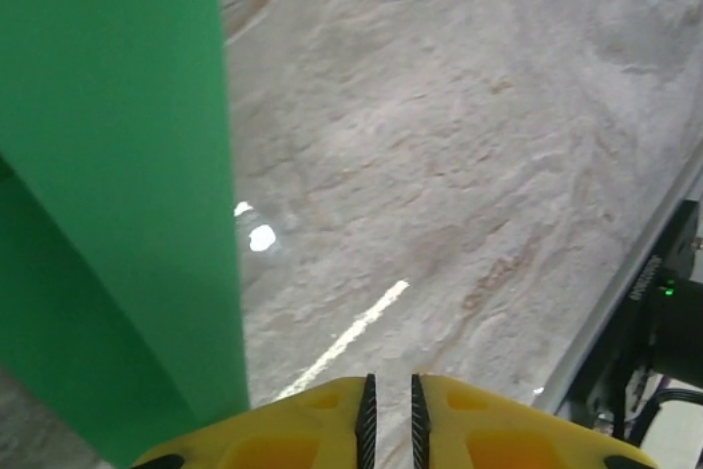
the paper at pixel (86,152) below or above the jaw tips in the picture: above
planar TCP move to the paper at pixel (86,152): left: 1.7 in, then up: 1.9 in
